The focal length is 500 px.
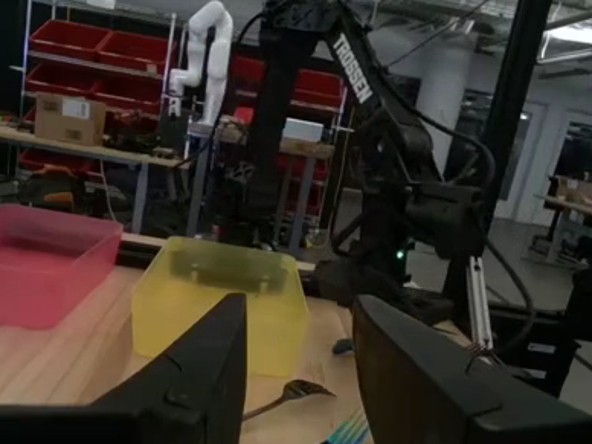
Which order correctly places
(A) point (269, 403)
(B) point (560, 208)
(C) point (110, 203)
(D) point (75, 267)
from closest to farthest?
(A) point (269, 403) < (D) point (75, 267) < (C) point (110, 203) < (B) point (560, 208)

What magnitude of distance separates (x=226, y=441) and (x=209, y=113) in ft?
8.653

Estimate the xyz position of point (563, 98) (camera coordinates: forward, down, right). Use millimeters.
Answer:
(4934, -1192, 2578)

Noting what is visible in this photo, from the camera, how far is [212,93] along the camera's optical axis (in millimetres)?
2596

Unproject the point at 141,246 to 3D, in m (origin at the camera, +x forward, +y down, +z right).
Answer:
(0.798, 0.040, -0.255)

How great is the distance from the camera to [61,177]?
2860 millimetres

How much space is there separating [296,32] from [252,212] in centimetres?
25.2

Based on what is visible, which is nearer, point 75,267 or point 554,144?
point 75,267

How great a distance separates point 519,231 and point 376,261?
15.800 feet

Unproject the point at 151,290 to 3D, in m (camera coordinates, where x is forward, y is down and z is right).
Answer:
(0.531, 0.075, -0.159)

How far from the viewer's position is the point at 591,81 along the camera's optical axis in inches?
193.34

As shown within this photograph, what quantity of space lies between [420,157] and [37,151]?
3.247 m

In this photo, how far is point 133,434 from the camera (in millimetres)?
34

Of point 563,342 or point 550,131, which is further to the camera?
point 550,131

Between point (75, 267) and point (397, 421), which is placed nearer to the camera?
point (397, 421)

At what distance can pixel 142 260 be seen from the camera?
76.6cm

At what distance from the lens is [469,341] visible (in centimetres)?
71.0

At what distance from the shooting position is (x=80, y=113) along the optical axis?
2.662 meters

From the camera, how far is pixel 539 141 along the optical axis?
16.318 ft

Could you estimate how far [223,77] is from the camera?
2.599 metres

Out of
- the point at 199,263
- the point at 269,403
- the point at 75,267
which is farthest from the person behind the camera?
the point at 199,263

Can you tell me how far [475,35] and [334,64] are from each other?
4898mm

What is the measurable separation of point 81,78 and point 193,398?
3.916 m
